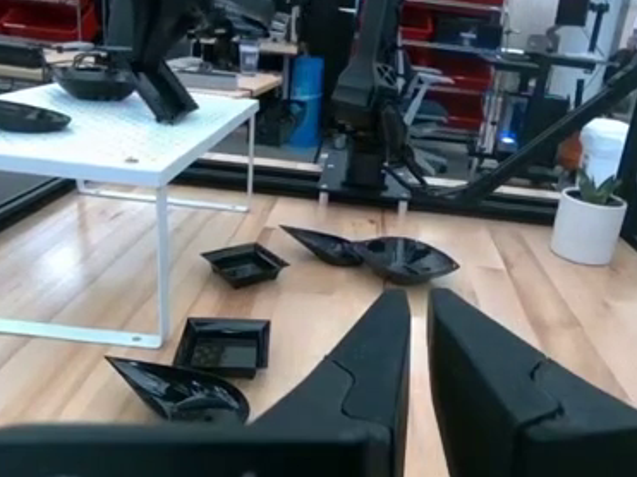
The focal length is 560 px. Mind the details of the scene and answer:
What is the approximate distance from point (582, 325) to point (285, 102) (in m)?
2.880

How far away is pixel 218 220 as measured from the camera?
2.178 feet

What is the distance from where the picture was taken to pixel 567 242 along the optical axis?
0.641 meters

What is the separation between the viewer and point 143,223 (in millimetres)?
637

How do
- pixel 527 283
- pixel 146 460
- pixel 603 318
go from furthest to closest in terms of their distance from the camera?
pixel 527 283, pixel 603 318, pixel 146 460

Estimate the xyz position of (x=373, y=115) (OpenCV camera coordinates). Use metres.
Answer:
(0.070, -0.155, 0.694)

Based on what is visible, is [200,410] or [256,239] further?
[256,239]

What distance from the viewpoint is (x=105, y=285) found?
503mm

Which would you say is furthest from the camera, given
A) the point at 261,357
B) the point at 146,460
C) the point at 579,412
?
the point at 261,357

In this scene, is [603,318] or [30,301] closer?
[30,301]

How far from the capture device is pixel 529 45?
10.879ft

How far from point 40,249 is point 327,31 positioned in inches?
123.49

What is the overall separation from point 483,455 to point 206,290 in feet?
1.486

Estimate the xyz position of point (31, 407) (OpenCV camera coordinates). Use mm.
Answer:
(-173, 103, 357)

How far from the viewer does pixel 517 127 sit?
128.68 inches

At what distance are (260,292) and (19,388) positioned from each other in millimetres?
201

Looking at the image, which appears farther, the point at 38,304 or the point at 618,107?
the point at 618,107

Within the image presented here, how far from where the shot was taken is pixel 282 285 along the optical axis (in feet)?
1.735

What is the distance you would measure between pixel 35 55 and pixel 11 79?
0.114m

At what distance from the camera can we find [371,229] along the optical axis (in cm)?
68.0

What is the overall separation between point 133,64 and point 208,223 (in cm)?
21.1

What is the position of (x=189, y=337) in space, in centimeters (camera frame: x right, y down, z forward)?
(-9.1, 7.0, 40.8)

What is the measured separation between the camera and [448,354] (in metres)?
0.086
